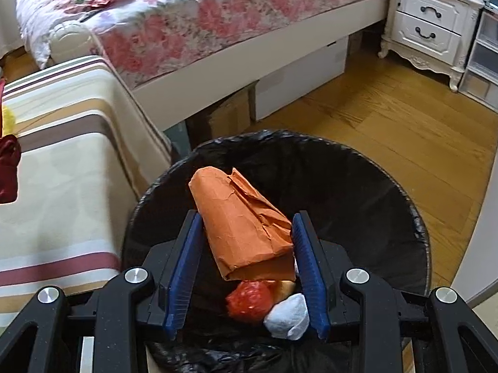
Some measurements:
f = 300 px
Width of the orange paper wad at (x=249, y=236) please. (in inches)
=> Around 1.2 inches across.
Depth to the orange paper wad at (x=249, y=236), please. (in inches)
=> Looks like 4.1 inches.
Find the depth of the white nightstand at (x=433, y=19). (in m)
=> 1.275 metres, roughly.
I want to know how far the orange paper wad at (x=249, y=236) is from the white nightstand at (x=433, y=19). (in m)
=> Approximately 1.681 metres.
